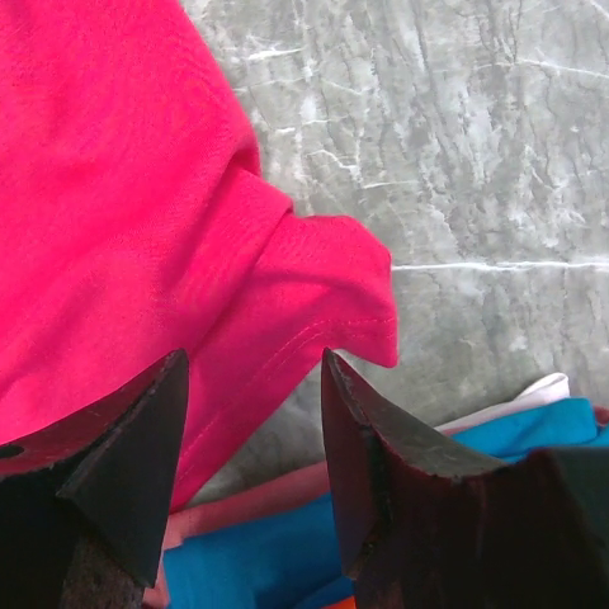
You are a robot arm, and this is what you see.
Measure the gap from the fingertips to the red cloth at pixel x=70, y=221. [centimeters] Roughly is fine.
about 7 cm

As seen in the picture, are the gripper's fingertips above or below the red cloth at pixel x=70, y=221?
below

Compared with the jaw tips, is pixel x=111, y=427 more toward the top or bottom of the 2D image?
bottom

